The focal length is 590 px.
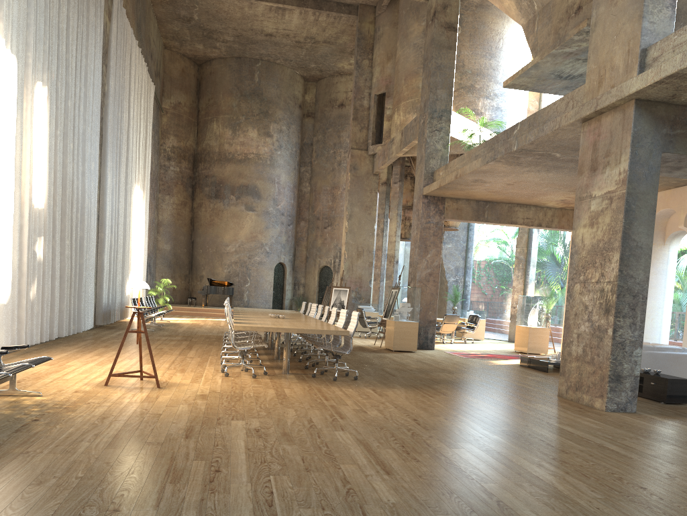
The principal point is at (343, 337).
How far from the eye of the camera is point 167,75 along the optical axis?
2617 cm

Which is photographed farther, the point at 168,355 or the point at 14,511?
the point at 168,355

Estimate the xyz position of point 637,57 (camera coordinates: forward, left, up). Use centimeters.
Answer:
(715, -357, 339)

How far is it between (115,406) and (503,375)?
6.91m

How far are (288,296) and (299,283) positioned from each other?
1.14 m

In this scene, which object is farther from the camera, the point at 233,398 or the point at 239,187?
the point at 239,187

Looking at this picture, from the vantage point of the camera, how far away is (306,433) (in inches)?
210

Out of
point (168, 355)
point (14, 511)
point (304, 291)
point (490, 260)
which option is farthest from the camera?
point (490, 260)

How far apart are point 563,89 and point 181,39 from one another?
711 inches

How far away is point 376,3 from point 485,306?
2107 centimetres

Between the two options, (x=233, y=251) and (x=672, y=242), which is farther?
(x=672, y=242)

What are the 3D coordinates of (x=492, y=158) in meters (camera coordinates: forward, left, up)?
(10.72, -2.72, 3.25)

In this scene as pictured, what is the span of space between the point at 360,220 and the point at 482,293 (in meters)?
18.0

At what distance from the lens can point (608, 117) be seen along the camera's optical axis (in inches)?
301

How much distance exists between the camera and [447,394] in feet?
26.5

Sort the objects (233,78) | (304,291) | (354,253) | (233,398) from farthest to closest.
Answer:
1. (304,291)
2. (233,78)
3. (354,253)
4. (233,398)

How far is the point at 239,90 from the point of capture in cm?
2654

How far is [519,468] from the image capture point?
4598 mm

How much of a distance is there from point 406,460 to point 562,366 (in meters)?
4.67

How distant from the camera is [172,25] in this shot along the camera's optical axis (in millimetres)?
23592

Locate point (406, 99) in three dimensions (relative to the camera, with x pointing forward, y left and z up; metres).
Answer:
(18.38, -1.98, 7.43)

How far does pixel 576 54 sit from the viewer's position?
37.4ft

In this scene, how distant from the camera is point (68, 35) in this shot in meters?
11.1
